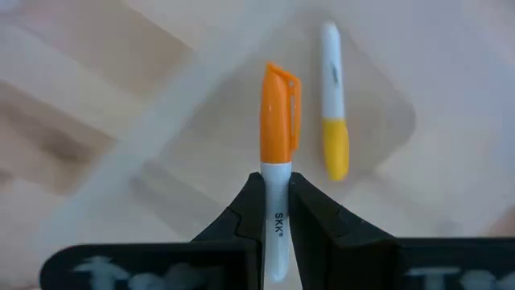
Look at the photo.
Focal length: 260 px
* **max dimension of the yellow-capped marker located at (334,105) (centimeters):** 9.1
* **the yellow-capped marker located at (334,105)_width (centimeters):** 1.3
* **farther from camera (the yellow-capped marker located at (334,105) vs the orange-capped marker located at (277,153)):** yellow-capped marker
